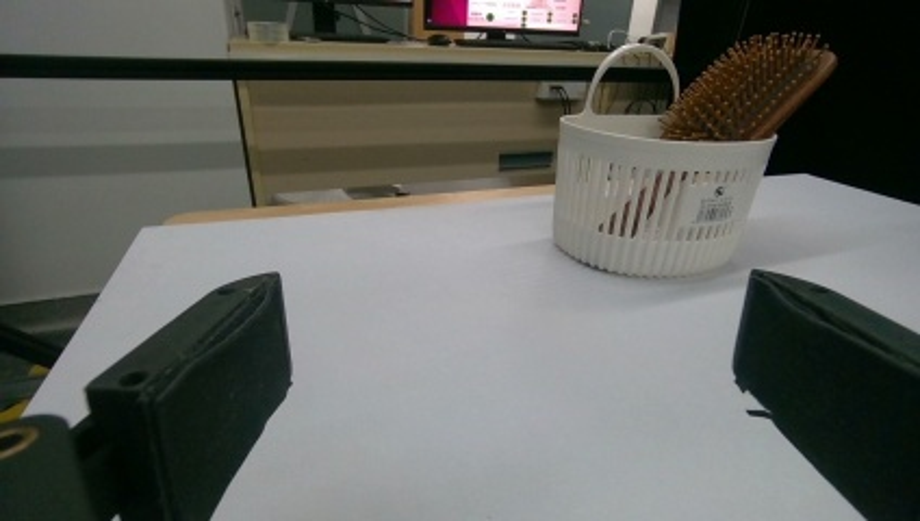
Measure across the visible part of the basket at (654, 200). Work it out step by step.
Physical span ≈ 14.8 cm
Edge pixels: (560, 133), (752, 203)
Span in pixels = √((752 - 560)² + (203 - 133)²) = 204 px
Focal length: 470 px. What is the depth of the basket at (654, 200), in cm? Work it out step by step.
Distance = focal length × physical span / span in pixels = 470 × 14.8 / 204 = 34.1 cm
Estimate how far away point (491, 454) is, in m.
0.198
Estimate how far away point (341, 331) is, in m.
0.276
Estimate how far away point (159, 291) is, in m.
0.309
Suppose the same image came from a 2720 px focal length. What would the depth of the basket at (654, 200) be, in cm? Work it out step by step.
Distance = focal length × physical span / span in pixels = 2720 × 14.8 / 204 = 197.3 cm
